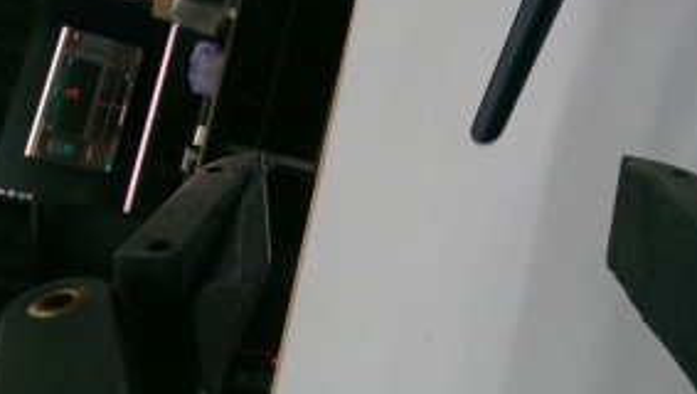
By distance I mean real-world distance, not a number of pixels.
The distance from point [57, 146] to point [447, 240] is 1539 millimetres.
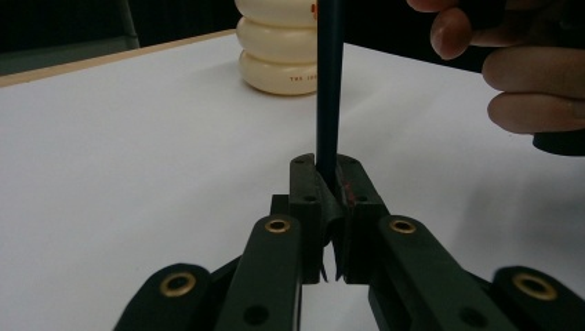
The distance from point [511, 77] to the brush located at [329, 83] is 100 millimetres.
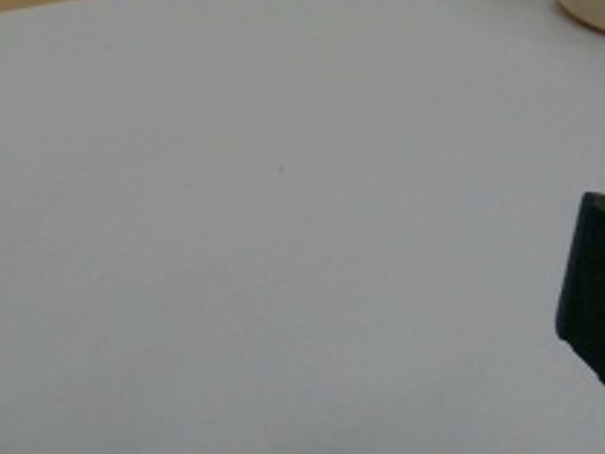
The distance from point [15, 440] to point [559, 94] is 318 millimetres.
